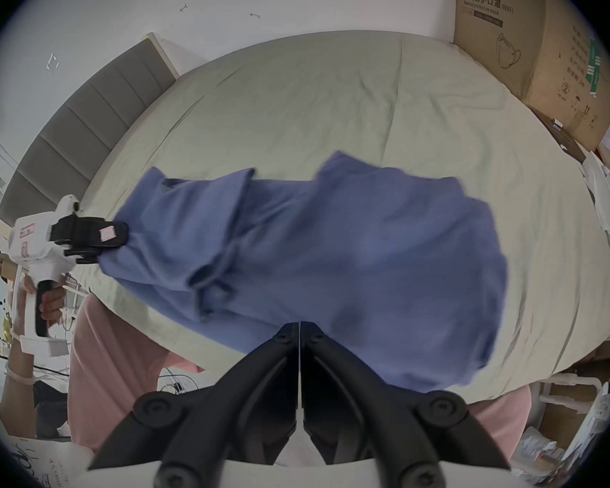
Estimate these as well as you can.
How far back from the lens is the spot at (393, 137)? Report lengths in millimeters. Return JSON.
Answer: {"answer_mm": 226}
Of the spot at (225, 170) and the spot at (356, 181), which has the smaller depth? Return JSON.
Answer: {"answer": "spot at (356, 181)"}
How far away does the spot at (342, 365) sit from the point where this was shot? Report lengths in millimeters. Return JSON.
Answer: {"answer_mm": 68}
